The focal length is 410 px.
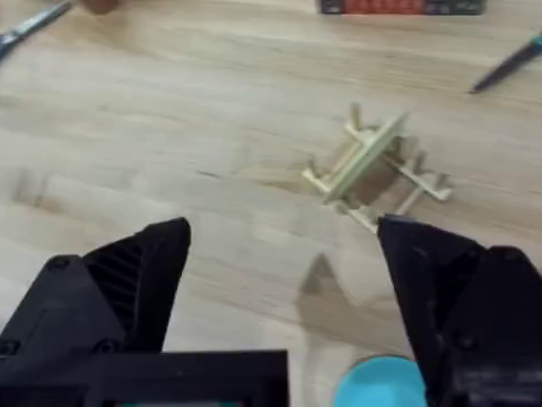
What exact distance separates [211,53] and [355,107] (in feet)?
0.688

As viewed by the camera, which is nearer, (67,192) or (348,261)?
(348,261)

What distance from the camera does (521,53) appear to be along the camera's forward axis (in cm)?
42.2

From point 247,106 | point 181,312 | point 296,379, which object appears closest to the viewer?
point 296,379

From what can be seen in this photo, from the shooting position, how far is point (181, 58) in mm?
525

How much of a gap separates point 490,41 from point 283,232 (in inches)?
12.01

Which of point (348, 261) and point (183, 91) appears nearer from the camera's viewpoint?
point (348, 261)

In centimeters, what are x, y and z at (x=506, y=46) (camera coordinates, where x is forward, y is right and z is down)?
(43.4, 25.3, -16.8)

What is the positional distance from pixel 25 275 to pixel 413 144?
0.478 meters

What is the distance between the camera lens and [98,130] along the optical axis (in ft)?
1.737

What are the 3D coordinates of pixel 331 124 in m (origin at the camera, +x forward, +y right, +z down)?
(0.459, 0.068, -0.088)

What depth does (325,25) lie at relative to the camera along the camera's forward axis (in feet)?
1.604

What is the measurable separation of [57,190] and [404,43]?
0.454 metres

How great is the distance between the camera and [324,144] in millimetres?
456

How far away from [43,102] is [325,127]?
38.3 centimetres

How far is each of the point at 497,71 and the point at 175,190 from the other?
1.228 ft

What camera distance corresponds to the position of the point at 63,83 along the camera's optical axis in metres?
0.560

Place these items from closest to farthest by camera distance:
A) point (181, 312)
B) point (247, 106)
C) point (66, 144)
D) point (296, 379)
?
1. point (296, 379)
2. point (181, 312)
3. point (247, 106)
4. point (66, 144)

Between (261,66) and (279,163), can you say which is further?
(261,66)

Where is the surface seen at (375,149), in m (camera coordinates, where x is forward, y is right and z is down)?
(0.329, 0.084, -0.043)

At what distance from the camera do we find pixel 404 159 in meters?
0.427

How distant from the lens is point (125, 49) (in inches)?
21.61

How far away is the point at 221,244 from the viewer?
45.8 centimetres
